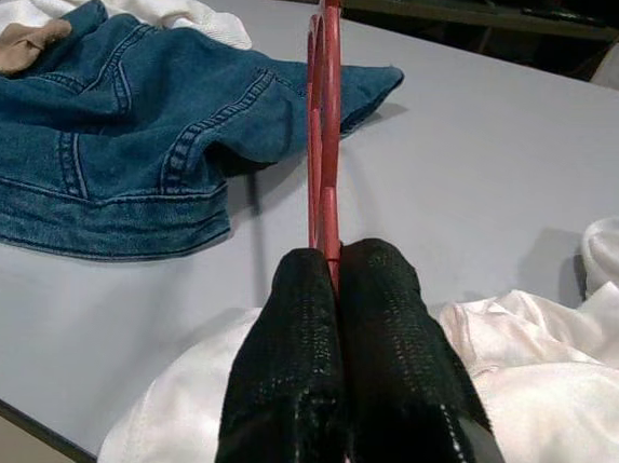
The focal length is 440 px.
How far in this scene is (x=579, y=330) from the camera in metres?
0.20

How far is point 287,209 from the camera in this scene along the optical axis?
0.29 m

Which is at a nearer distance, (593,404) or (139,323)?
(593,404)

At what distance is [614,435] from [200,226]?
206mm

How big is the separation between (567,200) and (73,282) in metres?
0.37

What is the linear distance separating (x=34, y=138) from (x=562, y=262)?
338 millimetres

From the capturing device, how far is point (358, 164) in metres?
0.35

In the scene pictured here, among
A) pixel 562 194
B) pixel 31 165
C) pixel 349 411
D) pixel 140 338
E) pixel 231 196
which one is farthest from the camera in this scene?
pixel 562 194

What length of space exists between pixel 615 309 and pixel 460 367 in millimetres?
190

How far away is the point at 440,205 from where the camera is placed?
12.84 inches

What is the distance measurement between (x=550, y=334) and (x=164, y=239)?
201 millimetres

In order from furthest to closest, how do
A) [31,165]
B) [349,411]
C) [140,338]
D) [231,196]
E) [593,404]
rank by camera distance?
[231,196] → [31,165] → [140,338] → [593,404] → [349,411]

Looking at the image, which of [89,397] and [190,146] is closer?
[89,397]

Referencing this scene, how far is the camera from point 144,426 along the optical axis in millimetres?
159

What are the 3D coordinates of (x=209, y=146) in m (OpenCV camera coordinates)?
(-0.057, -0.048, 0.245)

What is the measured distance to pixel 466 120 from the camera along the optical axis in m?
0.46

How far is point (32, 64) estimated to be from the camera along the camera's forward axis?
0.35 m

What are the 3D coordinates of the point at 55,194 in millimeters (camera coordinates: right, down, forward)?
(-144, -21, 242)

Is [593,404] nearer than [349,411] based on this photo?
No

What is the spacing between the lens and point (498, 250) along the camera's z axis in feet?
0.96

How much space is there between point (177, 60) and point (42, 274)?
190 millimetres

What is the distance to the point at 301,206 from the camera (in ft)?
0.97

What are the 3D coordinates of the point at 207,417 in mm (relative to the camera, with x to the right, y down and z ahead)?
(-38, 70, 164)
